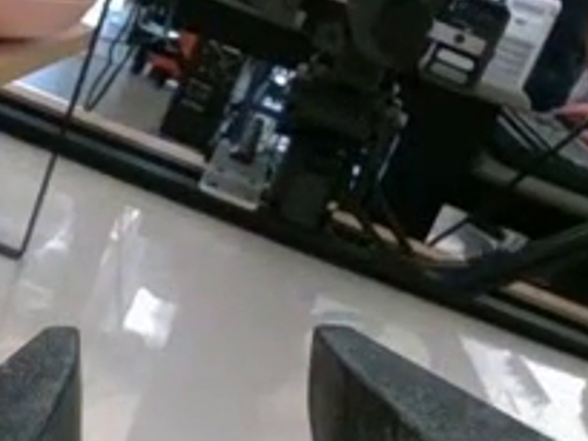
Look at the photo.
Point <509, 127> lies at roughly 44.9 in from the camera.
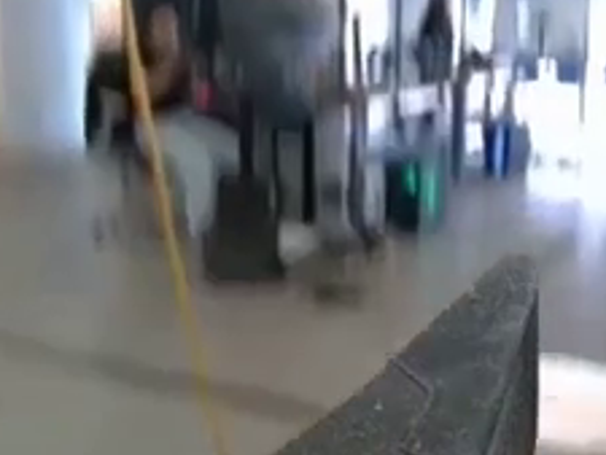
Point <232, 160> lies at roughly 170.1 in from the camera.
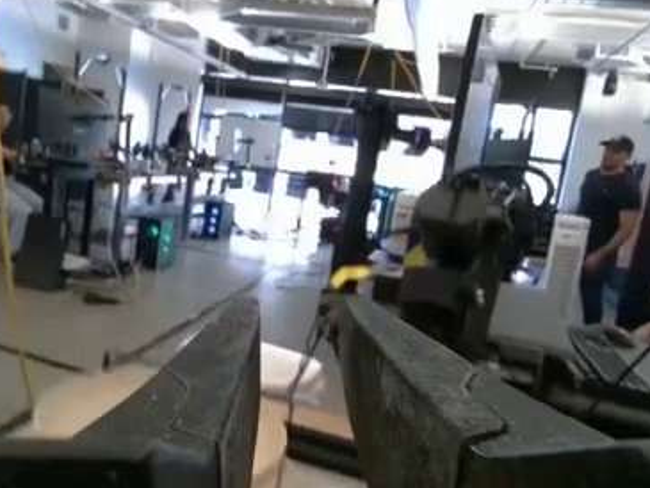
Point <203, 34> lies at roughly 197.9 in from the camera.
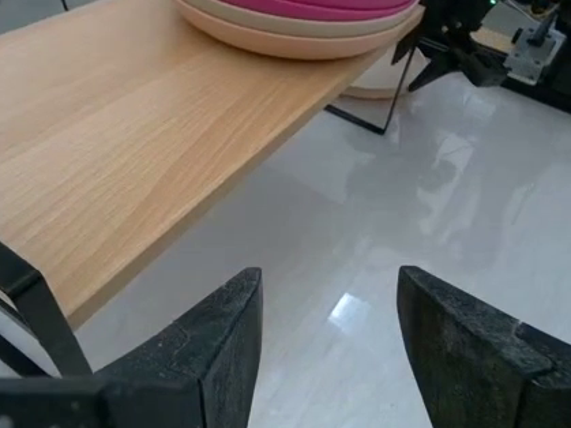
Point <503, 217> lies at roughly 17.5 in from the camera.
